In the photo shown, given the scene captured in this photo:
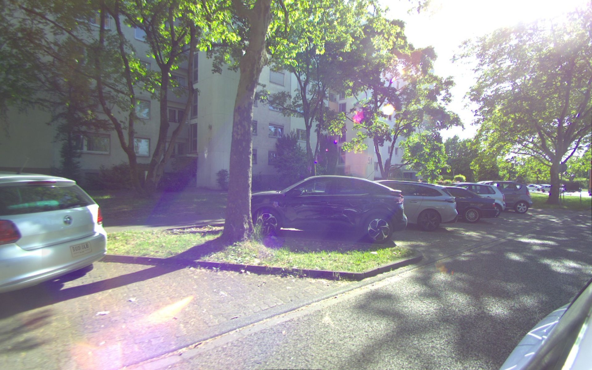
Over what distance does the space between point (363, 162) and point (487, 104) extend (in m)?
16.9

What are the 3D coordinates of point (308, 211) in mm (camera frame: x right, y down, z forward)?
(393, 684, 7343)

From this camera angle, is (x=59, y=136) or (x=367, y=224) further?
(x=59, y=136)

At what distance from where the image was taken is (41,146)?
61.1 feet

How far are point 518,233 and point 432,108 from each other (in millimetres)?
16125

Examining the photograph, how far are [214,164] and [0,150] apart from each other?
1208 centimetres

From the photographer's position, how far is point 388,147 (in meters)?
50.2

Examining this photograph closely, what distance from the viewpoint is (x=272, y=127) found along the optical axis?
1283 inches

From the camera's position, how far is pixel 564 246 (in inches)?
289

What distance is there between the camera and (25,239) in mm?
3241

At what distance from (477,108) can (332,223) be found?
20735mm

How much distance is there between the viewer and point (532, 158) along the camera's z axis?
4445 cm

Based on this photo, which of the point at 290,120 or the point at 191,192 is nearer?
the point at 191,192

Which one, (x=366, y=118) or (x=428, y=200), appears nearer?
(x=428, y=200)

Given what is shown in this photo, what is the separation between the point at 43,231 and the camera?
11.1 feet

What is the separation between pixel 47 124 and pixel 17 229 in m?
20.2

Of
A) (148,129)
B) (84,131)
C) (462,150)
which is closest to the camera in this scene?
(84,131)

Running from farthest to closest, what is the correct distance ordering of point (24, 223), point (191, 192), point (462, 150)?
point (462, 150)
point (191, 192)
point (24, 223)

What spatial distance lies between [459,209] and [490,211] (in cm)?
254

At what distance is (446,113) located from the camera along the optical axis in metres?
23.1

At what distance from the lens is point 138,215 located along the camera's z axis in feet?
31.3

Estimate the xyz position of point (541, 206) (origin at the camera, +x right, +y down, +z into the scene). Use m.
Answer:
(15.30, 1.49, 18.80)

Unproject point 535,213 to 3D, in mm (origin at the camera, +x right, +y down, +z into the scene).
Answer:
(11935, 1504, 15035)
